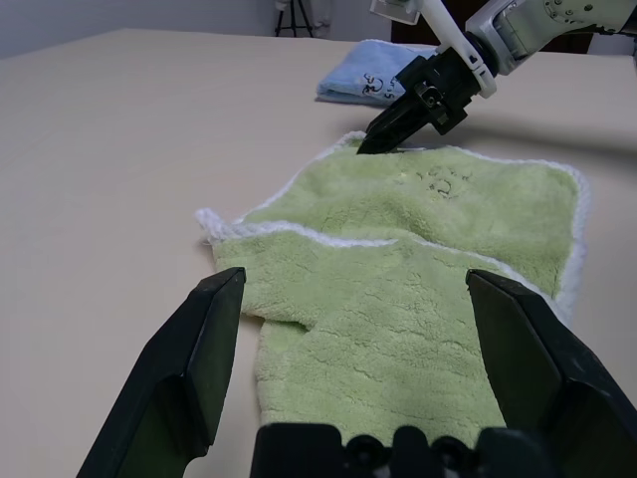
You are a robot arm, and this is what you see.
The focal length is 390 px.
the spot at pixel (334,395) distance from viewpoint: 189 mm.
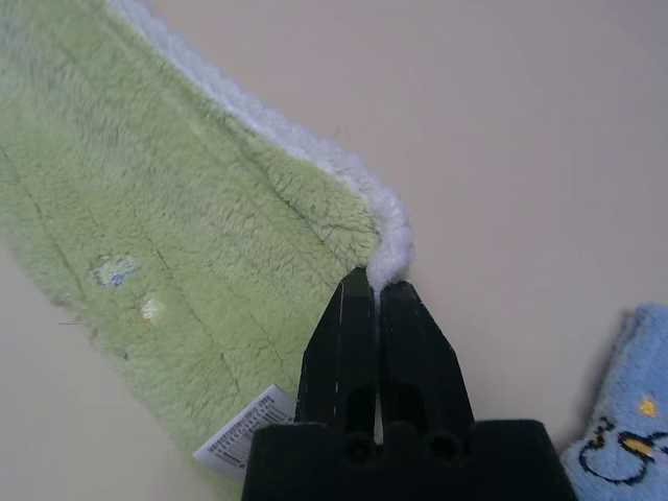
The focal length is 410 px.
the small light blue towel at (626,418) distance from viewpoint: 147 mm.
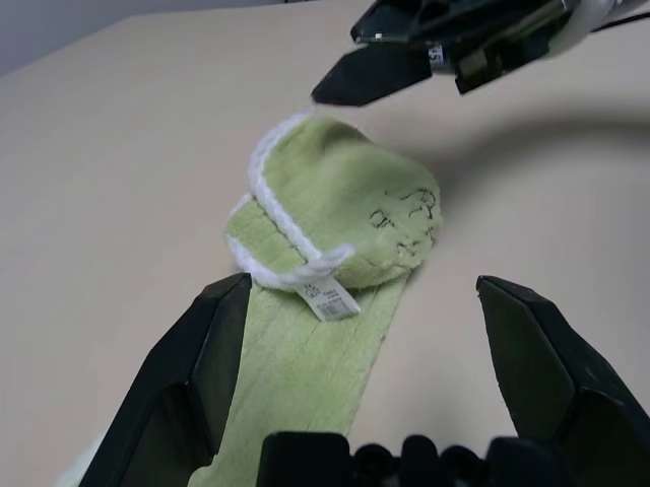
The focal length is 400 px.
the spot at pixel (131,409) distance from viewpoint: 66 mm.
